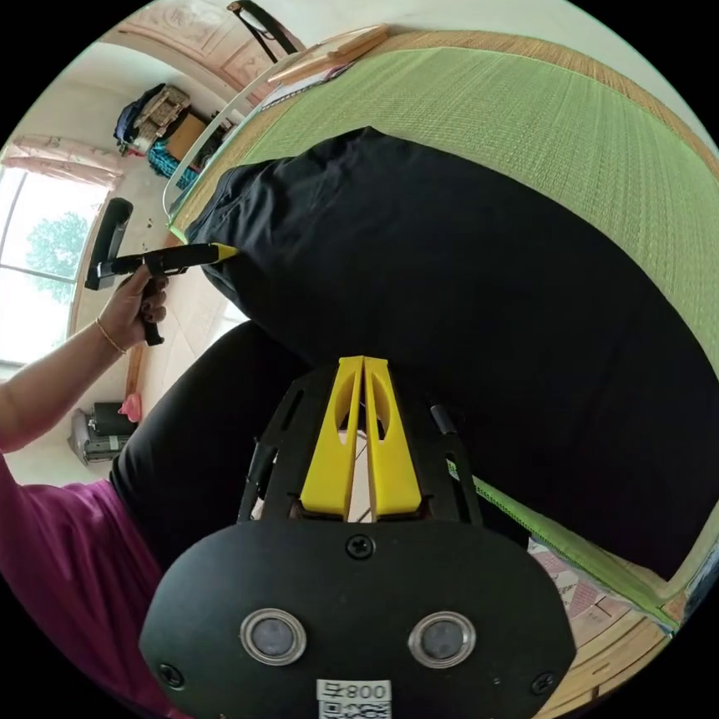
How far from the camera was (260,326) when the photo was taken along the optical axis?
40.8 cm

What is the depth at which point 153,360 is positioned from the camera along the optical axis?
9.638ft

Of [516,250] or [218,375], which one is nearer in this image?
[516,250]

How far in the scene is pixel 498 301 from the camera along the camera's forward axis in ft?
0.803

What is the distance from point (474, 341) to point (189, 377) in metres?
0.477

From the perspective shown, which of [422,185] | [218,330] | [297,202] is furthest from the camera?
[218,330]

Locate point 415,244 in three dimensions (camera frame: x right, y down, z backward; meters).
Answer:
(0.079, -0.164, -0.306)

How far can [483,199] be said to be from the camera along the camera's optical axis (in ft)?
0.856

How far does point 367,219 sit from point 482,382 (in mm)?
304

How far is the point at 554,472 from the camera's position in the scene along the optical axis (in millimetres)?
192

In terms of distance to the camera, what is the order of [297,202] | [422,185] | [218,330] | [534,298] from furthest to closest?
[218,330], [297,202], [422,185], [534,298]

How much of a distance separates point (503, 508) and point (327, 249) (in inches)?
18.35

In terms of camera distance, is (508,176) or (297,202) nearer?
(508,176)

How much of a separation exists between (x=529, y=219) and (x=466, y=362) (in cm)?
21.7

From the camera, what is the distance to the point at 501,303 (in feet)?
0.797

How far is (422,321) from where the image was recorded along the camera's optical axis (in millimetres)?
286

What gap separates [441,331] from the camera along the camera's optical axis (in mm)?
273

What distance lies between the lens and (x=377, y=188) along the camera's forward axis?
1.150 feet

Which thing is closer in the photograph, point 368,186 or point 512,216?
point 512,216

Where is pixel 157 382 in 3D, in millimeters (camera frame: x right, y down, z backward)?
(-3042, 308, -2755)

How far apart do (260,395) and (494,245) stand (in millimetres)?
435

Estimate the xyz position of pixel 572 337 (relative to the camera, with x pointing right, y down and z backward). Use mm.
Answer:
(240, -27, -199)

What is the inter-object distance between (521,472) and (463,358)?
0.152m
